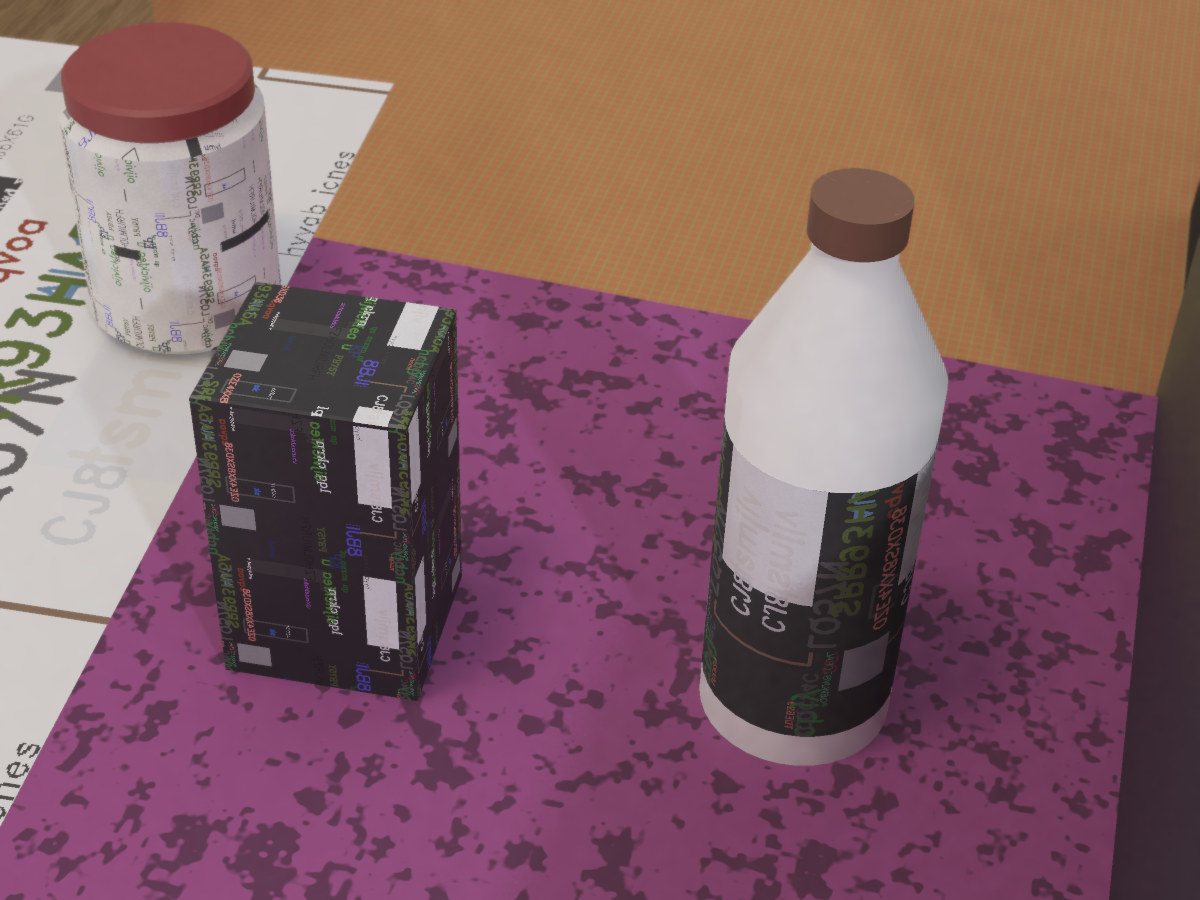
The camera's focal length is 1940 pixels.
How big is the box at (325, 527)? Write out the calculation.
Actual size ≈ 14.1 cm
Endpoints: (321, 291), (329, 686)
Size in pixels = √((329 − 321)² + (686 − 291)²) = 395 px
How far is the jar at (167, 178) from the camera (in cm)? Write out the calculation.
Actual size ≈ 13.8 cm
Endpoints: (152, 23), (185, 353)
Size in pixels = √((185 − 152)² + (353 − 23)²) = 332 px
Distance = focal length × actual size / size in pixels = 1940 × 13.8 / 332 = 80.6 cm
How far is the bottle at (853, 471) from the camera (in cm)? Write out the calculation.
Actual size ≈ 6.6 cm
Endpoints: (721, 447), (929, 485)
Size in pixels = √((929 − 721)² + (485 − 447)²) = 211 px
Distance = focal length × actual size / size in pixels = 1940 × 6.6 / 211 = 60.7 cm
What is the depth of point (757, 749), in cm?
67.0
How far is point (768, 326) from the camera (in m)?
0.585
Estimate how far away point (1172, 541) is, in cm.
66.0
